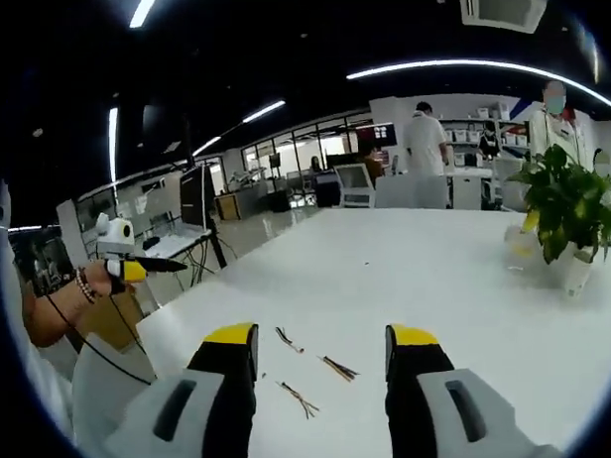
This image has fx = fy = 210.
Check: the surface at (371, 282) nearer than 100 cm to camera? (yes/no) yes
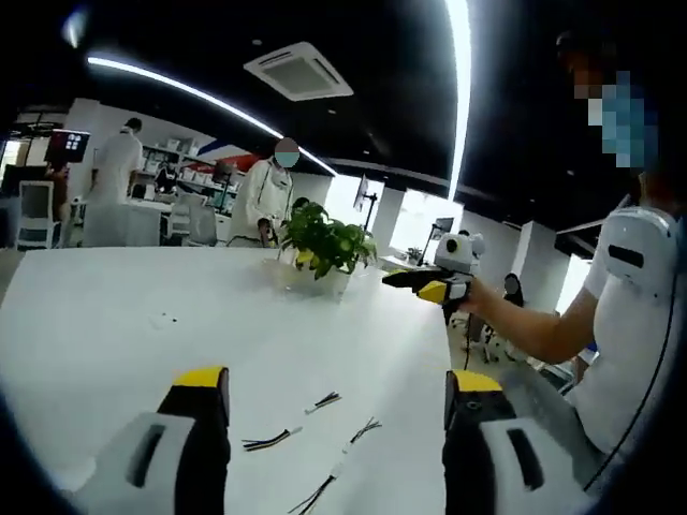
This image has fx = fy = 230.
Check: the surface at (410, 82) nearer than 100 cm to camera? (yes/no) no
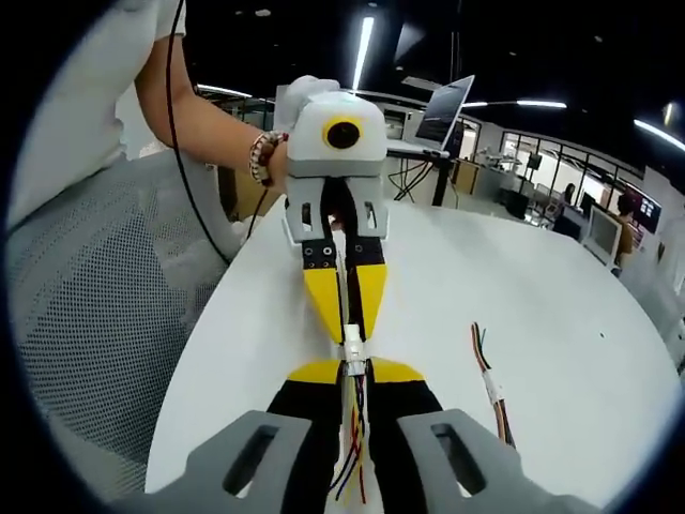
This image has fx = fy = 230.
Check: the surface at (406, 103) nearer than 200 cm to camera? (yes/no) no
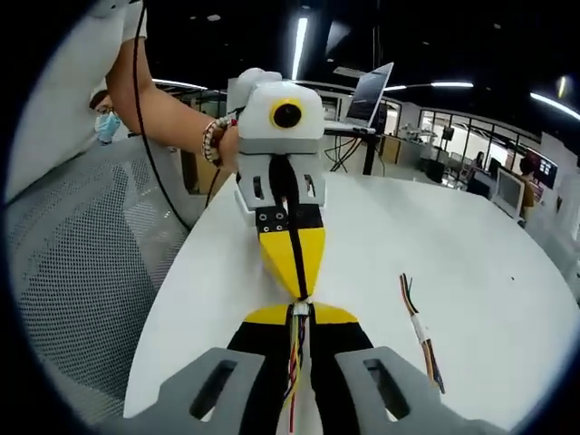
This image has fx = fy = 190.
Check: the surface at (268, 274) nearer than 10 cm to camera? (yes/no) no
